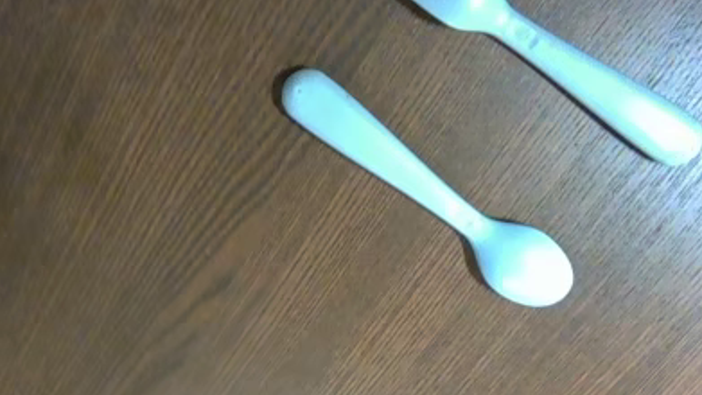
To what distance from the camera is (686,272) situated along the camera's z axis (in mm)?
274

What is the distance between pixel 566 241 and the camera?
0.880ft

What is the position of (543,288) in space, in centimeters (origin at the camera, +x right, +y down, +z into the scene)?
(8.7, 4.1, 26.5)

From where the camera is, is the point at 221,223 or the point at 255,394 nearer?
the point at 221,223

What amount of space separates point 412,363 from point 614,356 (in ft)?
0.33

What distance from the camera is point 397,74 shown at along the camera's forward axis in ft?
0.81

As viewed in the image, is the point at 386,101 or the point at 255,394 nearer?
the point at 386,101

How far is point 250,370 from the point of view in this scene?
28.1 cm

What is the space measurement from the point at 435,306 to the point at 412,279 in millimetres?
18

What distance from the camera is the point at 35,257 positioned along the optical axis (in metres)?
0.26

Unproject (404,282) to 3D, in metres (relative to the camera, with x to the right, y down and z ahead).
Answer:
(0.025, 0.040, 0.271)

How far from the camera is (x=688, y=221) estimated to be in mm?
268

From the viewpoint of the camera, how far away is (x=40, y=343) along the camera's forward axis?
0.899 feet

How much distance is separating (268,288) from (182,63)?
106 millimetres

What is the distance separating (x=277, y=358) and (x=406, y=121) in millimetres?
129

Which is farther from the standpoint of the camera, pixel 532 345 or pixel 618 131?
pixel 532 345

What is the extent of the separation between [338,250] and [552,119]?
10.8cm

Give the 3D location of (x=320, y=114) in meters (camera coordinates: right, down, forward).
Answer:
(-0.013, -0.034, 0.241)

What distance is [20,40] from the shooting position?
0.24 meters

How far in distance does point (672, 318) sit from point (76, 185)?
0.28 m

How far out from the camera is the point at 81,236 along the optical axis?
0.853 feet
